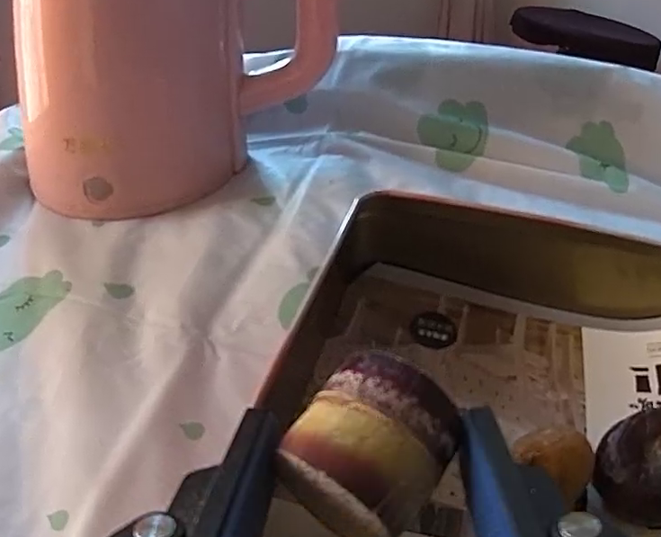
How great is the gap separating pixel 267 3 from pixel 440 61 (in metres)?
1.144

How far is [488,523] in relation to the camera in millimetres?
86

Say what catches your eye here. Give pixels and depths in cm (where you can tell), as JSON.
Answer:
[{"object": "small yellow-brown fruit", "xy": [554, 457]}, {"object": "dark purple fruit", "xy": [648, 466], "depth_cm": 13.4}, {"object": "metal tin", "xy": [527, 232], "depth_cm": 20.1}]

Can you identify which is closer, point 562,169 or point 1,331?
point 1,331

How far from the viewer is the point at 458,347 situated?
20.5cm

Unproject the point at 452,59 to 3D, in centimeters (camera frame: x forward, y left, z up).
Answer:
(35.4, -8.3, 14.5)

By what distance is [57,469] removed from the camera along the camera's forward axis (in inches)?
6.24

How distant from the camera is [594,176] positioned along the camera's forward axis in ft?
1.009

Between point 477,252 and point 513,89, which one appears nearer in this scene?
point 477,252

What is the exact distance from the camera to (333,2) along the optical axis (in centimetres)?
28.4

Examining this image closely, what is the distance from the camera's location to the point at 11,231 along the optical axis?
279 mm

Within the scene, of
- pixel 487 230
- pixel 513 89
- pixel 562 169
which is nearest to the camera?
pixel 487 230

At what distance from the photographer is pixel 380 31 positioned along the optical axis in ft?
5.976

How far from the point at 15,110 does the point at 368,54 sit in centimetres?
28.0

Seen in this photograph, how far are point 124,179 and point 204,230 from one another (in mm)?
53

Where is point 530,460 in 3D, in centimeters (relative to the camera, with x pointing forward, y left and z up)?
(14.0, -5.5, -5.4)

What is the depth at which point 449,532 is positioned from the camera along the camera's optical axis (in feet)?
0.474

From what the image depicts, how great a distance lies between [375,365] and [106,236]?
0.207 metres
